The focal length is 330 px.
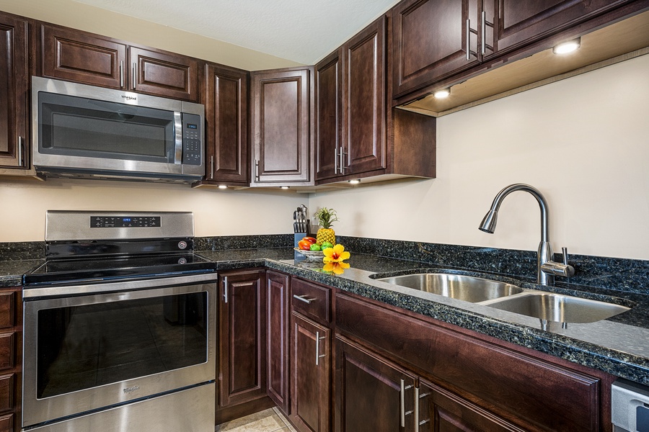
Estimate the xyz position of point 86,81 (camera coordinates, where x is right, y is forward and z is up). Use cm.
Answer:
(-138, 190, 78)

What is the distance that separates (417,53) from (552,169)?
2.59ft

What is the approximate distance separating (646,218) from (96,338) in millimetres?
2376

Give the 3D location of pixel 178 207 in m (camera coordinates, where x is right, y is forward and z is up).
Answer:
(-1.09, 2.44, 0.06)

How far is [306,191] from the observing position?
2.94m

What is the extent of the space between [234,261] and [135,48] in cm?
144

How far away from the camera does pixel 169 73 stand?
212 cm

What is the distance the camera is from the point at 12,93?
1.75 m

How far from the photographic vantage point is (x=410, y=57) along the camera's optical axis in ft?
5.18

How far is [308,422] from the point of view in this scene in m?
1.69

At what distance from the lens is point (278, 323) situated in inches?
77.9

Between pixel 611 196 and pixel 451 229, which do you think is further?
pixel 451 229

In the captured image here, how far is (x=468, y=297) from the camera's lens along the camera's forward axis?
5.14 feet

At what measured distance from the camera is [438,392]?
998 millimetres

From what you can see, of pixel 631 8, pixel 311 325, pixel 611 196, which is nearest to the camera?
pixel 631 8

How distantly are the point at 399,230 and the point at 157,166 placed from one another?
158 cm

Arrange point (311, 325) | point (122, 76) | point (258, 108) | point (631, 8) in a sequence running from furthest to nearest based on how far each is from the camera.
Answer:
point (258, 108), point (122, 76), point (311, 325), point (631, 8)

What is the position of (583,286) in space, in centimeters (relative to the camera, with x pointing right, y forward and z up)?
(98, 125, -27)

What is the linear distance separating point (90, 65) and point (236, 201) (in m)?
1.25

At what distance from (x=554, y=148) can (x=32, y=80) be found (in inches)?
101

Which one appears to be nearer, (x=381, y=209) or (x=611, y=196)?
(x=611, y=196)

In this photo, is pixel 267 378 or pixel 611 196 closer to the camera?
pixel 611 196

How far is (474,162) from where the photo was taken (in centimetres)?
168
